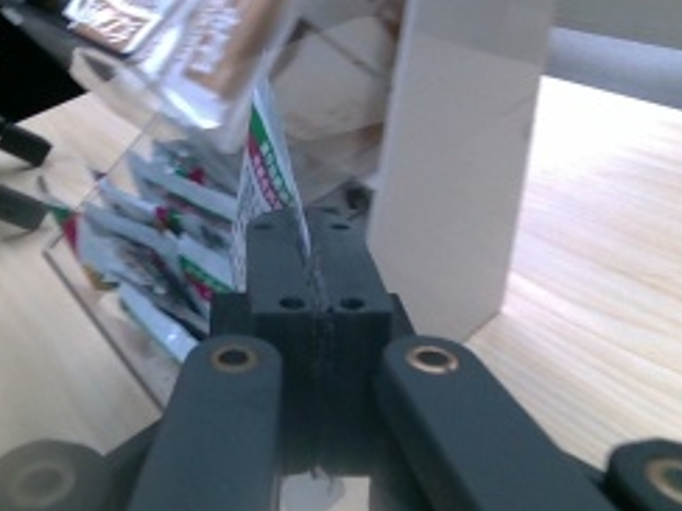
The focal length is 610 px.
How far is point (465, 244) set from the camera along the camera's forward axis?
27.5 cm

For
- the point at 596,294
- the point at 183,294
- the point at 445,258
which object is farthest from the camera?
the point at 596,294

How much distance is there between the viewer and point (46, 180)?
0.46 metres

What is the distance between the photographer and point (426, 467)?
64mm

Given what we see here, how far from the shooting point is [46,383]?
307 millimetres

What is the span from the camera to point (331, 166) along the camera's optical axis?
0.674 ft

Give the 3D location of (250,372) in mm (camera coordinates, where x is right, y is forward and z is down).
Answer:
(-10, 68, 13)

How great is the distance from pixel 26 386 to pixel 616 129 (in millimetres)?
432

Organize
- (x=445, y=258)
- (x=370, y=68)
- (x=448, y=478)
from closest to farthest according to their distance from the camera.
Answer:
(x=448, y=478)
(x=370, y=68)
(x=445, y=258)

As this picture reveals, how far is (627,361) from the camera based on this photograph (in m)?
0.32

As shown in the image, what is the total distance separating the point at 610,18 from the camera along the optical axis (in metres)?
1.91

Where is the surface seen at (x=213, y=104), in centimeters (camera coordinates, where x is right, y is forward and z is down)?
(-3.4, 15.7, -4.0)

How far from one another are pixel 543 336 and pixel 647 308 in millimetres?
58

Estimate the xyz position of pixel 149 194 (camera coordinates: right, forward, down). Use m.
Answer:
(-0.078, 0.237, -0.025)

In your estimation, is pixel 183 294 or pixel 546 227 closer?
pixel 183 294

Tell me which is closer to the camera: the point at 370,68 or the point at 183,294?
the point at 370,68

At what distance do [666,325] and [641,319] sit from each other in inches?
0.43

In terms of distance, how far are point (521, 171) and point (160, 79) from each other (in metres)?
0.17

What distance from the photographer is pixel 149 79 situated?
16.5 centimetres

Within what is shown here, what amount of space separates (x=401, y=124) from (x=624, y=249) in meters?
0.23

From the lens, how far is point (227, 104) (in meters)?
0.16

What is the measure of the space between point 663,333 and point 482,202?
13.1cm

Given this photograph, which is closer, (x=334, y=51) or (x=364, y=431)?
(x=364, y=431)
